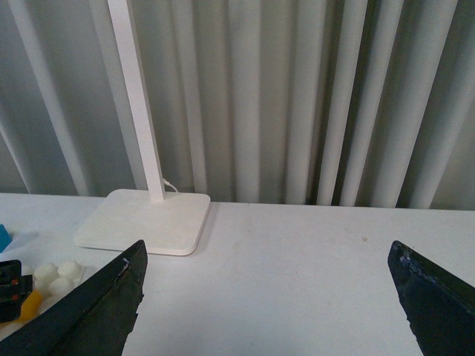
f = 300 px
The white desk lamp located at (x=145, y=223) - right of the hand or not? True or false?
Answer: false
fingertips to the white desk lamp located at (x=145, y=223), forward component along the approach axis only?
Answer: 33.2 cm
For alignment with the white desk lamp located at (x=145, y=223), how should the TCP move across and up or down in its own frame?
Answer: left 17.1 cm and down 25.1 cm
